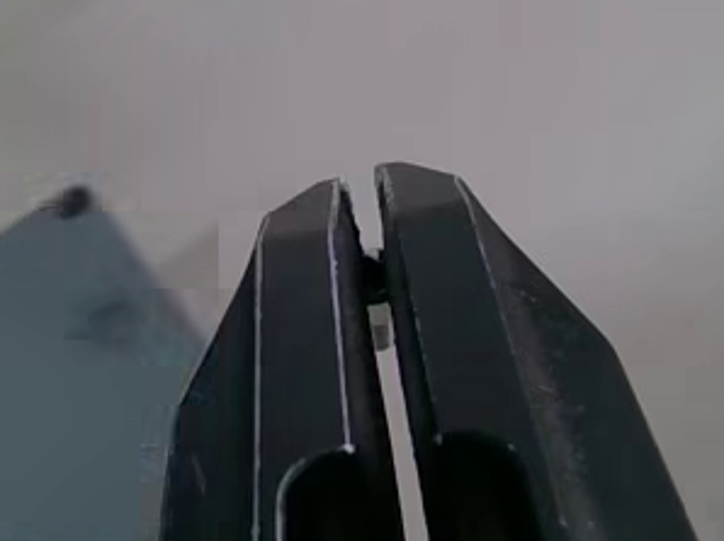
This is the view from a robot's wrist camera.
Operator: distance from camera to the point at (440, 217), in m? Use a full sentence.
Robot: The range from the camera to the point at (440, 217) is 0.080 meters.
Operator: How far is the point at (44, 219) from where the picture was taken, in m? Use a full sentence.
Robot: The camera is separated from the point at (44, 219) by 0.175 meters.
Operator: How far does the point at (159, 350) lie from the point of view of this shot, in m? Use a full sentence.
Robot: The range from the camera to the point at (159, 350) is 0.159 meters.
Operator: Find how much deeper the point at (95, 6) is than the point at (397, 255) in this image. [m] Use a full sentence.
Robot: With the point at (397, 255) set to zero depth, the point at (95, 6) sits at 0.210 meters.
